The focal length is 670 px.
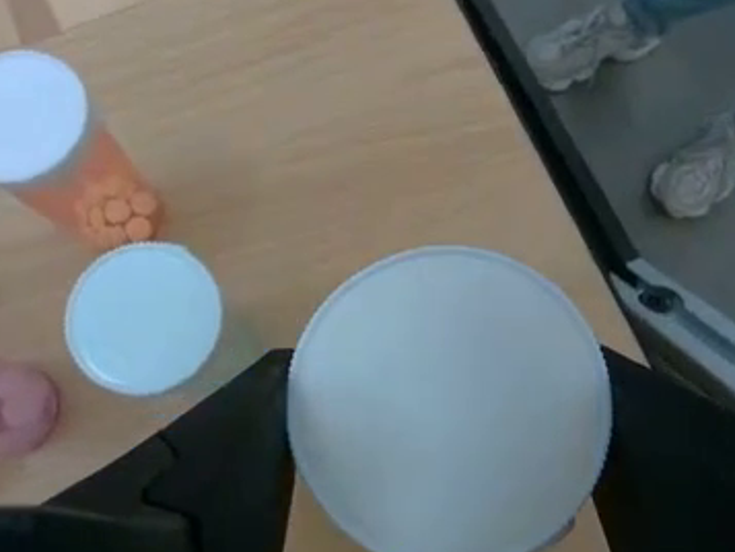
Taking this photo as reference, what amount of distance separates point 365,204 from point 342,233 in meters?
0.010

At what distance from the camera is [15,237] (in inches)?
6.83

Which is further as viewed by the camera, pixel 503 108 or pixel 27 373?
pixel 503 108

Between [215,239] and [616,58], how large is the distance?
114.4 centimetres

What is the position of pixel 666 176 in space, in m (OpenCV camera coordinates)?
(0.489, -0.164, 1.086)

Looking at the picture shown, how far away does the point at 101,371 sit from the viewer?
107 millimetres

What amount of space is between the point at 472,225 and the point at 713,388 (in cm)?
7.7

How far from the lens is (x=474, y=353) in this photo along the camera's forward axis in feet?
0.289

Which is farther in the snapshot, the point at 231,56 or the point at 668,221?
the point at 668,221

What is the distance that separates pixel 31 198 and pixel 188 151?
0.059 meters

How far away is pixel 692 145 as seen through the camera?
1.108 m

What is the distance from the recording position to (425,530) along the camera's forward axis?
0.085m

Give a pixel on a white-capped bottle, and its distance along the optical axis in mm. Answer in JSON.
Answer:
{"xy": [449, 406], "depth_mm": 87}

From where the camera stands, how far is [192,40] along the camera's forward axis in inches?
7.40

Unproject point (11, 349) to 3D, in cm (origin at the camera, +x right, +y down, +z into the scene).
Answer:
(-9.0, 1.8, 16.8)

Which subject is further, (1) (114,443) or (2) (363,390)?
(1) (114,443)

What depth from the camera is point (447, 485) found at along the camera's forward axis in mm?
85

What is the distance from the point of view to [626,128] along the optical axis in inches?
44.94
